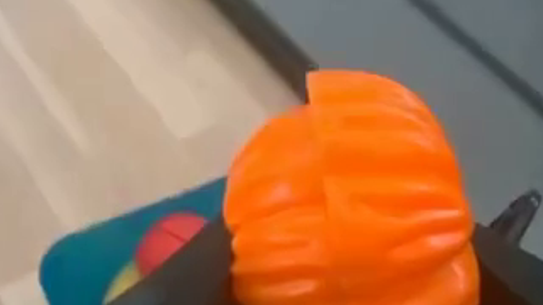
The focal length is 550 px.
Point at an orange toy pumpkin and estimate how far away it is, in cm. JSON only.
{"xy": [347, 205], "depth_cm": 8.1}
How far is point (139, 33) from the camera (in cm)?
44.3
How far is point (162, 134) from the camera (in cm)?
39.0
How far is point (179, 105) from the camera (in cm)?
40.9
